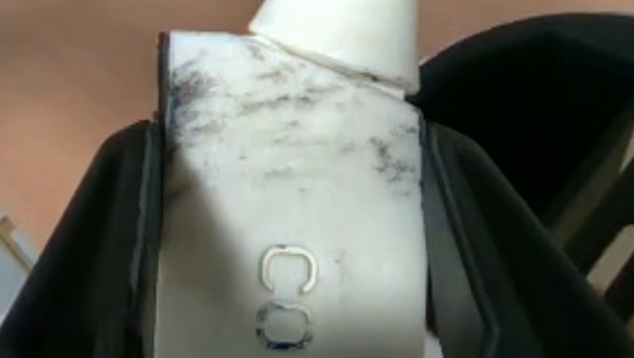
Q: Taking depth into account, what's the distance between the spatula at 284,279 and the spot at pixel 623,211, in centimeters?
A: 14.9 cm
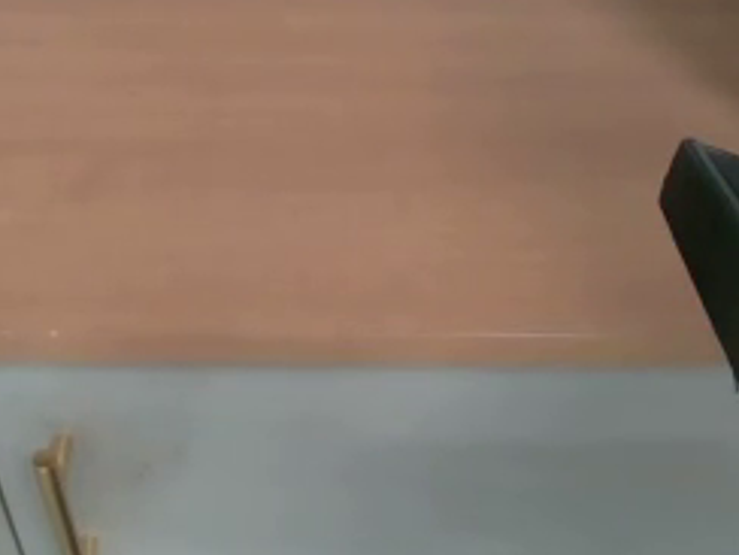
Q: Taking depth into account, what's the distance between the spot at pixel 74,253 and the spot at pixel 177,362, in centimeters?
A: 7.4 cm
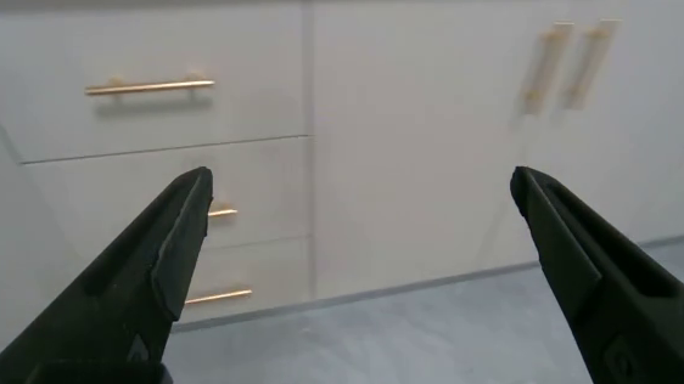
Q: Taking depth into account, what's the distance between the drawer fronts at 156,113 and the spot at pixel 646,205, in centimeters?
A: 121.8 cm
